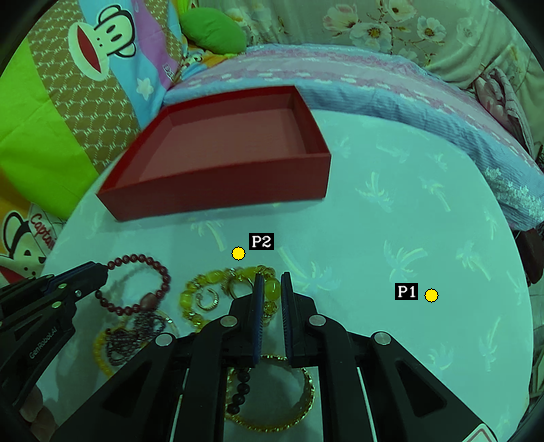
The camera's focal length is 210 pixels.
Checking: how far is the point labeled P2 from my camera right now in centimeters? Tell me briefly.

Depth: 17.0 centimetres.

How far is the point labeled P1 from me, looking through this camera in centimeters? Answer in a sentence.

It's 12.9 centimetres away.

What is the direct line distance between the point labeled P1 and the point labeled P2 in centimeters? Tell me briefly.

Roughly 16.6 centimetres.

